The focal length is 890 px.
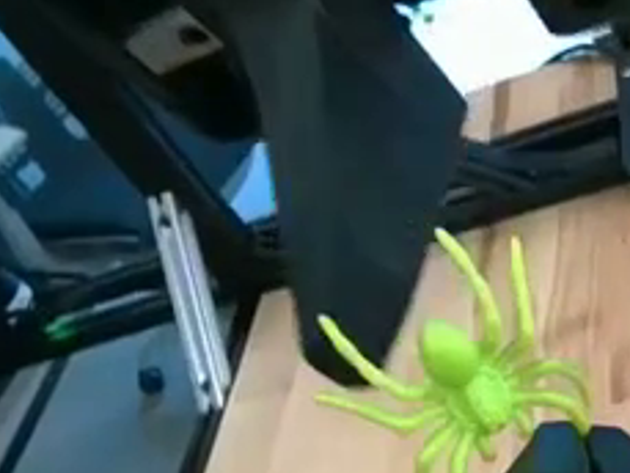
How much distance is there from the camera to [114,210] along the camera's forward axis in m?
1.76

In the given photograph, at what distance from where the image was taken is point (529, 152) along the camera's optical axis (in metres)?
0.61

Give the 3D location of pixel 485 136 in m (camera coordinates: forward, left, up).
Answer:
(0.697, -0.135, 0.079)

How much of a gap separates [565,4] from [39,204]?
6.119 ft

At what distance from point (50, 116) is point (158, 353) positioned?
66.1 centimetres

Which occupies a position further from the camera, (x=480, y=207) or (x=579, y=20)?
(x=480, y=207)

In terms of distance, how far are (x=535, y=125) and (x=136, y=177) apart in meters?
0.29

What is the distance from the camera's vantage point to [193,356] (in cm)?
64.5

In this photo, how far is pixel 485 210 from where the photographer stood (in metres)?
0.61

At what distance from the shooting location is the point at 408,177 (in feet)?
0.45

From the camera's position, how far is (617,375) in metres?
0.46

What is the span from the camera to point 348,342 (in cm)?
10.8

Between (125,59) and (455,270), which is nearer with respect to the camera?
(125,59)

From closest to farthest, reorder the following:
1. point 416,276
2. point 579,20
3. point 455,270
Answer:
point 416,276, point 579,20, point 455,270

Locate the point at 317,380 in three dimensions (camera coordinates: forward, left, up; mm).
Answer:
(591, -4, -95)

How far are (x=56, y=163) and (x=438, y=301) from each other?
158.4 centimetres

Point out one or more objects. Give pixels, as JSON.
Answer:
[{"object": "tiny yellow-green plastic spider trinket", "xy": [447, 386]}]

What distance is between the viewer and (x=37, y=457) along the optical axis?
7.713 feet
